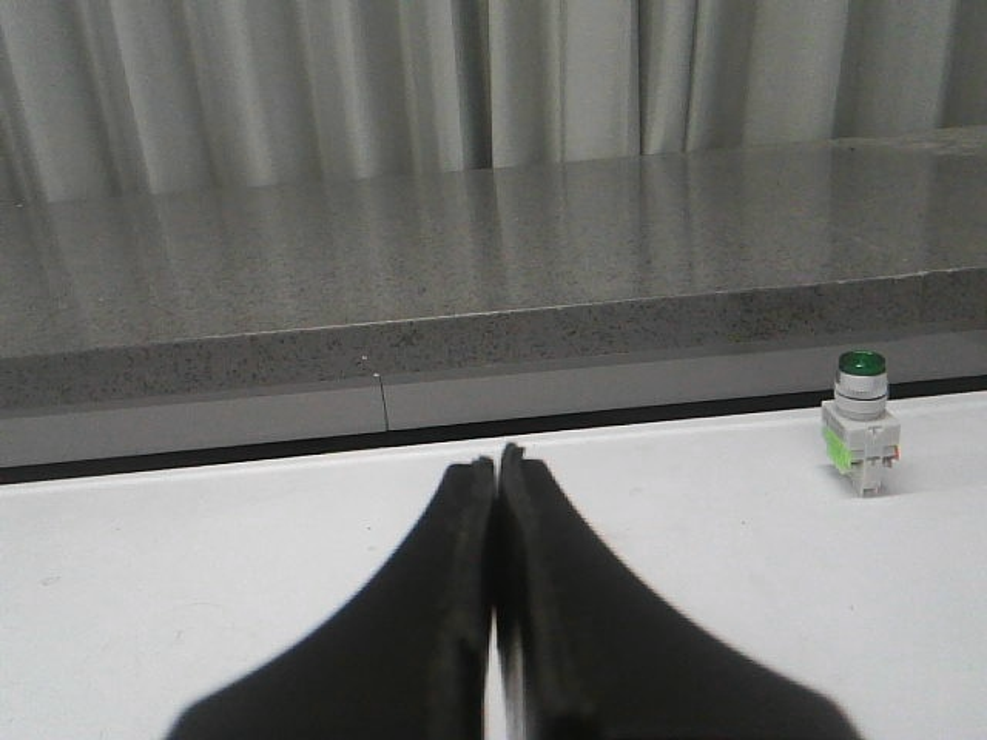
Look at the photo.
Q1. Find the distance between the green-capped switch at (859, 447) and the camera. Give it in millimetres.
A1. The camera is 432 mm from the green-capped switch at (859, 447).

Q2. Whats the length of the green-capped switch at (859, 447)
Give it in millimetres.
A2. Probably 83 mm.

